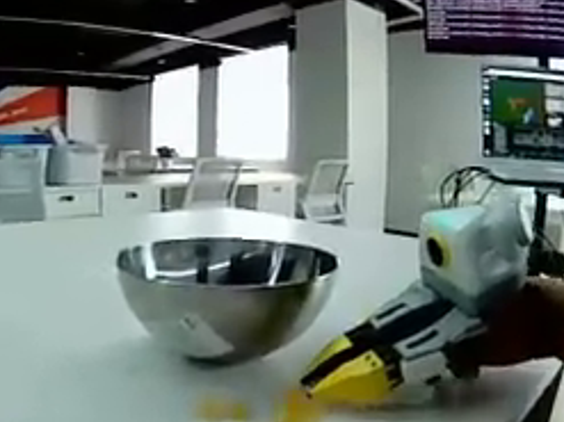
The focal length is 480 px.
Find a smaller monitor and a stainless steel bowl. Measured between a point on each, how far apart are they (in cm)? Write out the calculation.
Smaller monitor: pixel (542, 117), depth: about 95.0 cm
Stainless steel bowl: pixel (222, 299), depth: about 33.8 cm
Difference in the image plane: about 81.5 cm
Depth difference = 95.0 - 33.8 = 61.2 cm
Straight-line distance = sqrt(difference in the image plane^2 + depth difference^2) = sqrt(81.5^2 + 61.2^2) = 101.9 cm
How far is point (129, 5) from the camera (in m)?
4.98
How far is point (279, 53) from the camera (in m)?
5.47
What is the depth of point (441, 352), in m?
0.30
